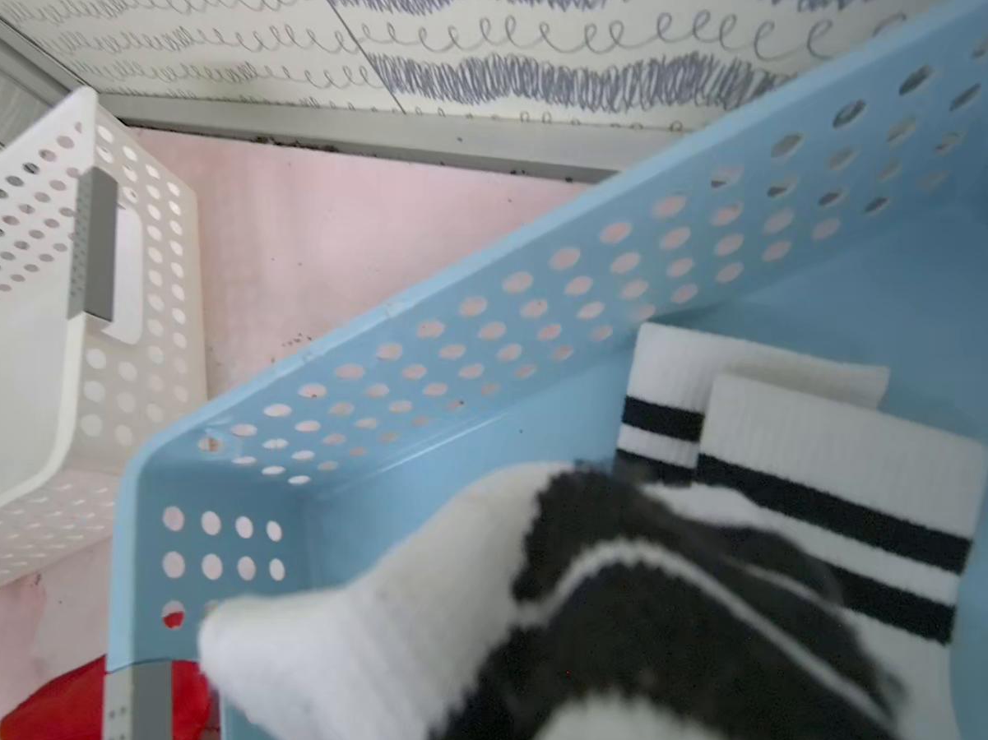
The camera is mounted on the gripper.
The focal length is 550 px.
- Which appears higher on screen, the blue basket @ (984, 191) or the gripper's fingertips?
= the blue basket @ (984, 191)
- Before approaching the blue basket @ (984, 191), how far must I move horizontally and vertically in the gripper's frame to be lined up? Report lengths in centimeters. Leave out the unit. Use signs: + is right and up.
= 16.0, 5.7
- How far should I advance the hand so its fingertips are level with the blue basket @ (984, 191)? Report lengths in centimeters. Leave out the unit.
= 10.9
